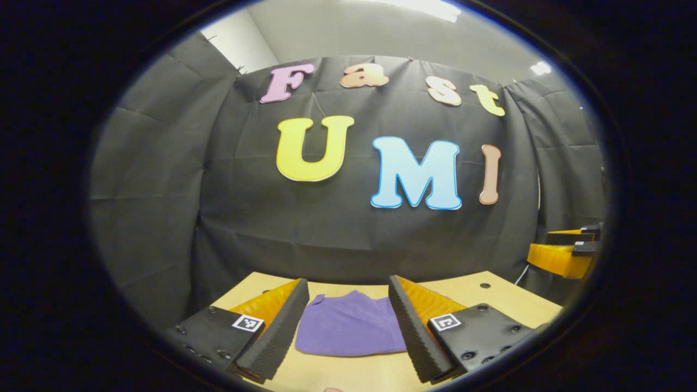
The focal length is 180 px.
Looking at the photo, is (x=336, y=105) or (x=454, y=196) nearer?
(x=454, y=196)

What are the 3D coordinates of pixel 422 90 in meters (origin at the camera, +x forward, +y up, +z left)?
(0.686, 0.655, -0.388)

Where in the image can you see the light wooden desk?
[490,296]

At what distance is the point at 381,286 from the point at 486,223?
0.602 m

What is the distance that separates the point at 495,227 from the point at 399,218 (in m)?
0.550

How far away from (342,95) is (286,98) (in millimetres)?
321

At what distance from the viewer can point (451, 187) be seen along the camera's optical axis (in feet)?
2.101

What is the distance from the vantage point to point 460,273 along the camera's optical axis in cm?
65.9

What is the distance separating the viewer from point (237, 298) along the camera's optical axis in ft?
1.405

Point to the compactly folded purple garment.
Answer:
(350,332)

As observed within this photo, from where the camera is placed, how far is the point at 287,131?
29.77 inches

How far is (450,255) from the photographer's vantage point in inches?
25.91

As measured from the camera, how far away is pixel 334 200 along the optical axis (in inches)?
27.68

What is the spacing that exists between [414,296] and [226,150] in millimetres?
1060

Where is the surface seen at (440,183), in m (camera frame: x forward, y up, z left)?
(0.647, 0.079, -0.378)

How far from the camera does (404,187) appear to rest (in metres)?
0.668

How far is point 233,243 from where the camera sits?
0.721 meters
